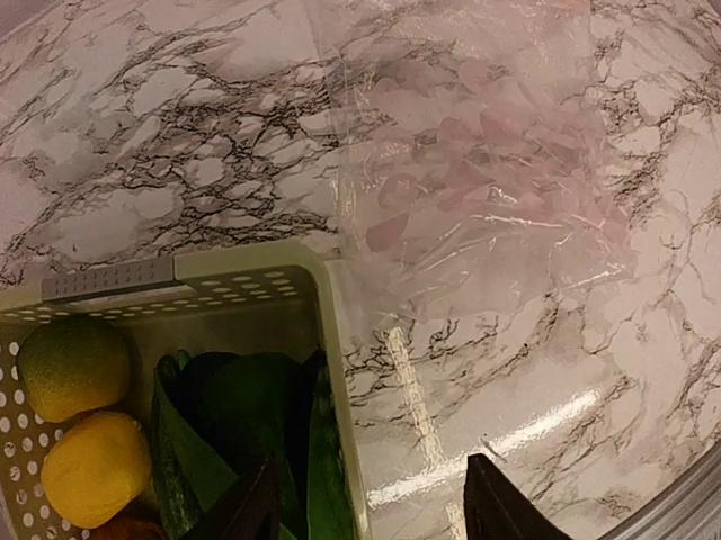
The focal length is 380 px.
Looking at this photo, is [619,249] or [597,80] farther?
[597,80]

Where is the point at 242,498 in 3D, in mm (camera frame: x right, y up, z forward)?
(-27, -48, 70)

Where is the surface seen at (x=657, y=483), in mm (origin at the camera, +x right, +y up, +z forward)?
(243, -173, 223)

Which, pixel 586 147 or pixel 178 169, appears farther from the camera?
pixel 586 147

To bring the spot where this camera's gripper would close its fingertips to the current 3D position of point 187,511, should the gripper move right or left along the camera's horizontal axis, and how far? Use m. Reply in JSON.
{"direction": "left", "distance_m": 0.100}

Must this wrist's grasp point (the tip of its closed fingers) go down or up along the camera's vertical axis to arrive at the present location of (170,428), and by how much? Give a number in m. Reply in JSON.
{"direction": "down", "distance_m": 0.025}

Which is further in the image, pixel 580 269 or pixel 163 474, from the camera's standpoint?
pixel 580 269

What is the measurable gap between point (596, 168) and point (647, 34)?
0.255 meters

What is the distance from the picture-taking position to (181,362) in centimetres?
19.9

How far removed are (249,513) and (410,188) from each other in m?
0.217

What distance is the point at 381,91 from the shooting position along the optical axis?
259mm

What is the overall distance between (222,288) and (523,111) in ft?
0.831

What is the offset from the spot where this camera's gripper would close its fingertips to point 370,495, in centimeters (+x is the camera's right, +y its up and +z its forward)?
(0.1, -8.5, 12.1)

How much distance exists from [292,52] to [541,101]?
206mm

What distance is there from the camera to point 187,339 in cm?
21.9

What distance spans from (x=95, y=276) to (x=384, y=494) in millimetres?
206

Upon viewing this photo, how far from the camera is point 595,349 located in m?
0.238

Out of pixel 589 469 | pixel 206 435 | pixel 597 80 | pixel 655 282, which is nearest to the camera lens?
pixel 206 435

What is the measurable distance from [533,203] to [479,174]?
0.146 feet

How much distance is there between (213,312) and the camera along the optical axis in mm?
221

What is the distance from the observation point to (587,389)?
0.763 ft

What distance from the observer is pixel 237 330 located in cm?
22.2

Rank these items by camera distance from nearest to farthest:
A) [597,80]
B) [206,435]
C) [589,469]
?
[206,435] → [589,469] → [597,80]

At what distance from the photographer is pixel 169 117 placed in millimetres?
247

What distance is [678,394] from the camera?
0.236 meters

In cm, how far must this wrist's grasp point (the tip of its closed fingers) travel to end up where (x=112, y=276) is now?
13.6

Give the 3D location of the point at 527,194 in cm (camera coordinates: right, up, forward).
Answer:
(11.5, 6.0, 25.3)
